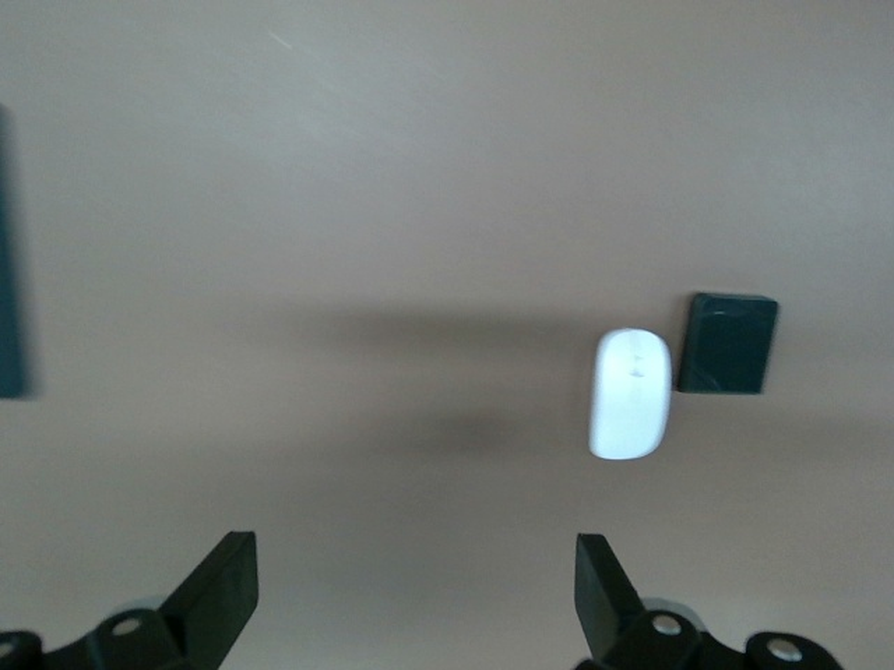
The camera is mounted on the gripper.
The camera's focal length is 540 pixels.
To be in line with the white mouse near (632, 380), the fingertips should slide 15.1 centimetres right.
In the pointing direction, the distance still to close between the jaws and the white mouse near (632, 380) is 26.0 centimetres.
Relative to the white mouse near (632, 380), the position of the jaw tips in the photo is lower.
